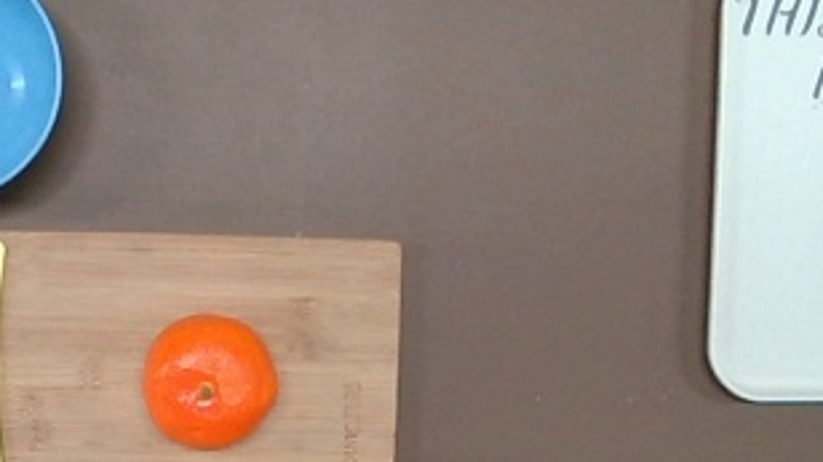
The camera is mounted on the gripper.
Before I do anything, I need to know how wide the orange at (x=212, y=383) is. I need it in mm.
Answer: 72 mm.
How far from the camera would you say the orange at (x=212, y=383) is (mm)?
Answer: 551 mm.
